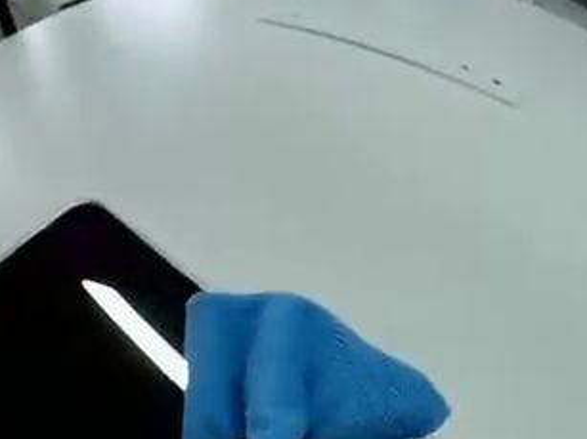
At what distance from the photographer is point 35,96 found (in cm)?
33.0

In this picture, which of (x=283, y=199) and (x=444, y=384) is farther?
(x=283, y=199)

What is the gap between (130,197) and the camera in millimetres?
216

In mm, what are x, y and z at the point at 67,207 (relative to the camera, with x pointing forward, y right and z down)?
(204, -127, -10)

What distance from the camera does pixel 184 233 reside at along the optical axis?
196 mm

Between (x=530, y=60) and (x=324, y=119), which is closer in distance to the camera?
(x=324, y=119)

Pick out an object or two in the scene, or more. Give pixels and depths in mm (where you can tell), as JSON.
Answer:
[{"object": "round white table", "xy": [478, 184], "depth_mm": 227}, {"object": "mirror", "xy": [29, 394]}, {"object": "blue cloth", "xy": [297, 375], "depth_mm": 114}]

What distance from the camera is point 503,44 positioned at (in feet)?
1.401

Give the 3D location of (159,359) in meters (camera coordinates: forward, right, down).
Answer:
(0.142, -0.051, 0.054)

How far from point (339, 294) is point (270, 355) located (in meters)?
0.060

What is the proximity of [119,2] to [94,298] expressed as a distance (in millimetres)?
620

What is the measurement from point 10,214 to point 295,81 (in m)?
0.231

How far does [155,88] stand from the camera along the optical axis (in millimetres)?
312

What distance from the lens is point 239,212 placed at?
207 millimetres

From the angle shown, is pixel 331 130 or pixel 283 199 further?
pixel 331 130

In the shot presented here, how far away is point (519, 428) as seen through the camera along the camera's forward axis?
5.00 inches

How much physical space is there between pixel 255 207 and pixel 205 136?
0.077 meters

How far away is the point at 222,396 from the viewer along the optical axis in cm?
11.9
